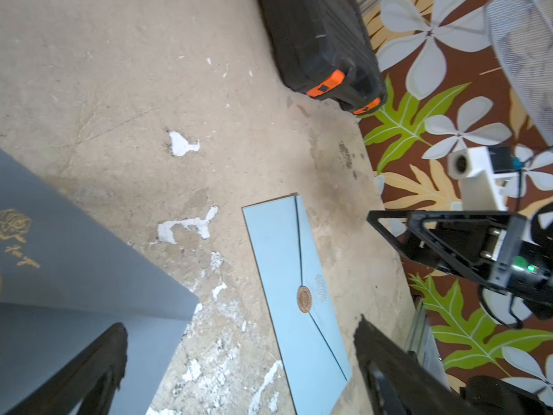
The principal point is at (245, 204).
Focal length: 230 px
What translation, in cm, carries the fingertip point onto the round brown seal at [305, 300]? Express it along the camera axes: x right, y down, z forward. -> 7.1, 5.3, 17.2
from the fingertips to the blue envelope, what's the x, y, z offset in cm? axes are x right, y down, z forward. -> 7.7, 10.7, 16.0
